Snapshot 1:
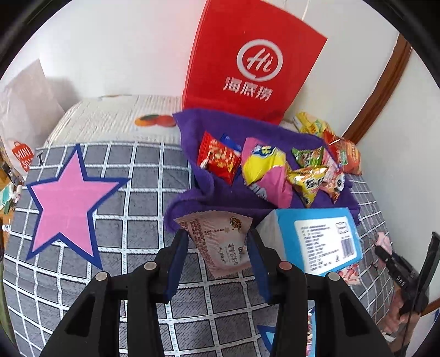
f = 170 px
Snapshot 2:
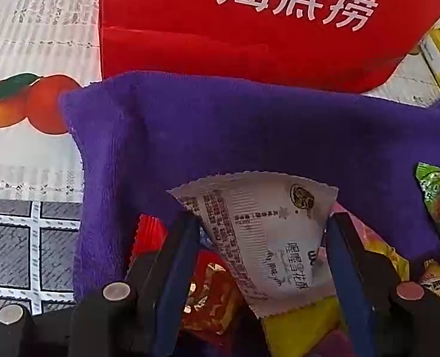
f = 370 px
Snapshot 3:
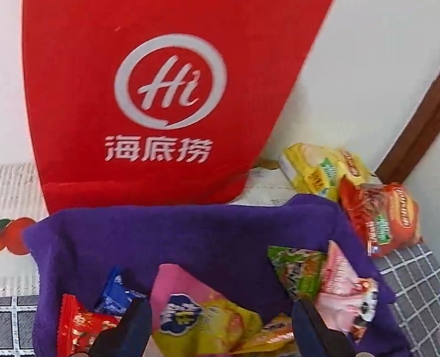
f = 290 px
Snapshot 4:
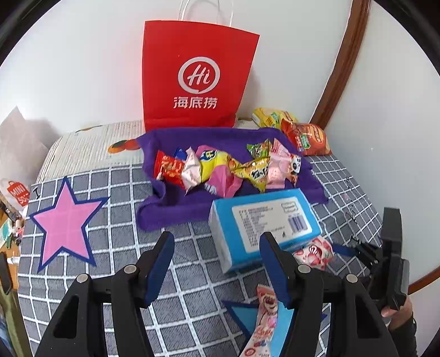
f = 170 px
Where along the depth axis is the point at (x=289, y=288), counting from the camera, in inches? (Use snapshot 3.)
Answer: 10.2 inches.
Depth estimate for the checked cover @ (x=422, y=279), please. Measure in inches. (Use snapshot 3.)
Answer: 14.1 inches.
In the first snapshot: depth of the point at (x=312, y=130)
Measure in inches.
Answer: 15.2 inches.
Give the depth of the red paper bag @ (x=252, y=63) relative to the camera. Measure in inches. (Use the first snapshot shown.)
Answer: 8.9 inches.
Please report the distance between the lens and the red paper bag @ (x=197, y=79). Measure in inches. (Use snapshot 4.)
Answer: 12.1 inches.
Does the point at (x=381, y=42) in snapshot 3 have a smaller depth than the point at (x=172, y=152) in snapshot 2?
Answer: No.
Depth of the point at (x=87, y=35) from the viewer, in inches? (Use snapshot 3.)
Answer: 6.3 inches.
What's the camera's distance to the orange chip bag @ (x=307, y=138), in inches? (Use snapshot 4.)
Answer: 17.6 inches.
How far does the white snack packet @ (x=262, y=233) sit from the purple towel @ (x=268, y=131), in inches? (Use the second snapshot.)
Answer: 4.8 inches.
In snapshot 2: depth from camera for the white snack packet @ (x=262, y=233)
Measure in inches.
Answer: 4.4 inches.
